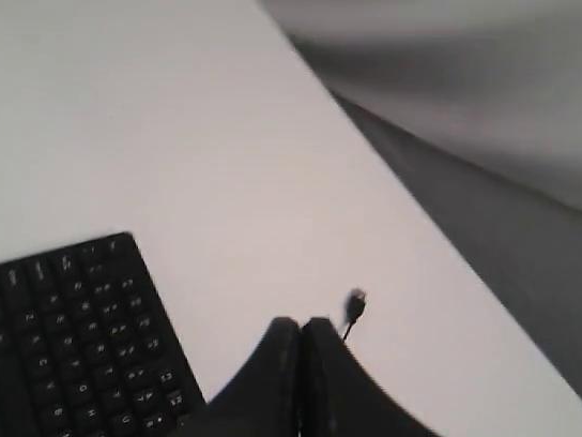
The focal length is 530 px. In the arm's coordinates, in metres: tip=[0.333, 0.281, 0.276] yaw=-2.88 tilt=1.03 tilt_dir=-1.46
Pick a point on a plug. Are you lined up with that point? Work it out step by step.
Plug: at (356, 305)
Spot straight below the gripper: below the picture
Error right in the picture ≈ 0.149 m
Error up in the picture ≈ 0.213 m
Picture right, in the arm's axes = (cos(yaw), sin(yaw)) = (cos(-2.88), sin(-2.88)) = (-0.966, -0.259)
Picture up, in the arm's axes = (-sin(yaw), cos(yaw)) = (0.259, -0.966)
Move = error right × picture right + error up × picture up = 0.149 × (-0.966, -0.259) + 0.213 × (0.259, -0.966) = (-0.089, -0.244) m
New position = tip + move = (0.333, 0.281) + (-0.089, -0.244) = (0.244, 0.037) m
Length of the move = √((-0.089)² + (-0.244)²) = 0.260 m
Lined up (within 0.02 m)? 0.260 ≥ 0.02, so no
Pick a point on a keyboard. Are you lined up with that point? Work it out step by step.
Keyboard: at (61, 355)
Spot straight below the gripper: below the picture
Error right in the picture ≈ -0.098 m
Error up in the picture ≈ 0.118 m
Picture right, in the arm's axes = (cos(yaw), sin(yaw)) = (cos(-2.88), sin(-2.88)) = (-0.966, -0.259)
Picture up, in the arm's axes = (-sin(yaw), cos(yaw)) = (0.259, -0.966)
Move = error right × picture right + error up × picture up = -0.098 × (-0.966, -0.259) + 0.118 × (0.259, -0.966) = (0.125, -0.089) m
New position = tip + move = (0.333, 0.281) + (0.125, -0.089) = (0.458, 0.192) m
Length of the move = √(0.125² + (-0.089)²) = 0.153 m
Lined up (within 0.02 m)? 0.153 ≥ 0.02, so no
